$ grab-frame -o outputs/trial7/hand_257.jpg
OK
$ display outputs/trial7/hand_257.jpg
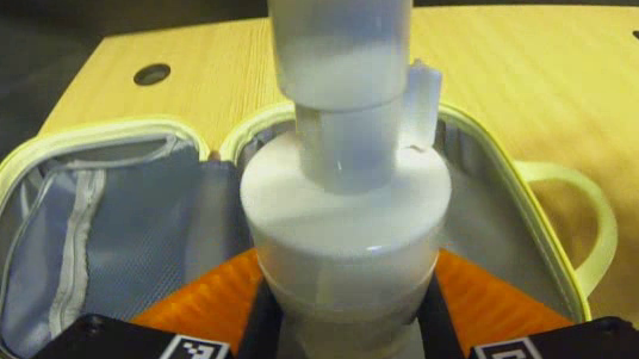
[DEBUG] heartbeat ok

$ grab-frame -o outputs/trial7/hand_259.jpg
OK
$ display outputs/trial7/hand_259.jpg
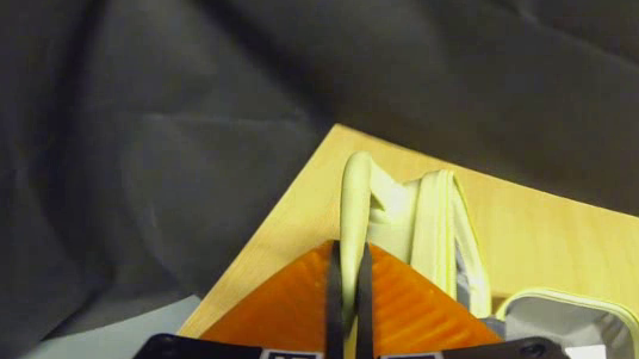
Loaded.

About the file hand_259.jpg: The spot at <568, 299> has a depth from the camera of 0.388 meters.
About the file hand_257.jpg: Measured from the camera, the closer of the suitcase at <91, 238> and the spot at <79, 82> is the suitcase at <91, 238>.
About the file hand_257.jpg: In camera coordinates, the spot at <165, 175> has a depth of 0.329 meters.
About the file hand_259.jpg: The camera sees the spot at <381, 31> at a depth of 0.519 meters.
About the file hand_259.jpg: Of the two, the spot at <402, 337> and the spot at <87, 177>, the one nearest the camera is the spot at <402, 337>.
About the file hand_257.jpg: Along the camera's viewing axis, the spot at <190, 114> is 0.447 meters out.
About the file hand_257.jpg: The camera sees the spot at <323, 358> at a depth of 0.144 meters.
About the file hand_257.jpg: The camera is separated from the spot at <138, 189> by 0.324 meters.
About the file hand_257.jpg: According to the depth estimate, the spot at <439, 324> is 0.100 meters from the camera.
